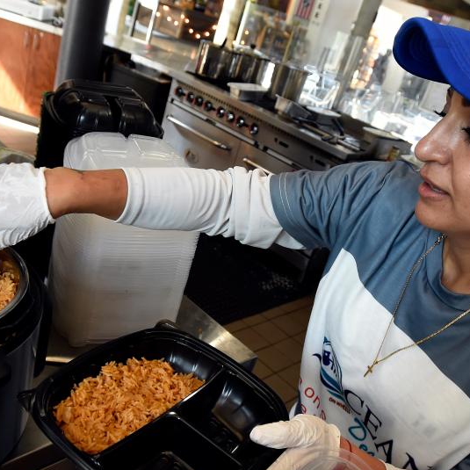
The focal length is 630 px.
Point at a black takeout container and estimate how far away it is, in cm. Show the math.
Location: (179, 437)
Edges: (21, 397), (279, 452)
Size in pixels = sqrt((279 - 21)**2 + (452 - 397)**2) = 264 px
Real size ~ 24.1 cm
Depth = focal length * real size / size in pixels = 630 * 24.1 / 264 = 57.5 cm
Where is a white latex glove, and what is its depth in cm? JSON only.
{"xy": [293, 458], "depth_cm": 55.3}
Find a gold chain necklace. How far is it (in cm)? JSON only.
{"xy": [446, 325], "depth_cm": 62.3}
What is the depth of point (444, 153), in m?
0.55
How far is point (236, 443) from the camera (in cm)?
58.7
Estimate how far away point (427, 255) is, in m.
0.64
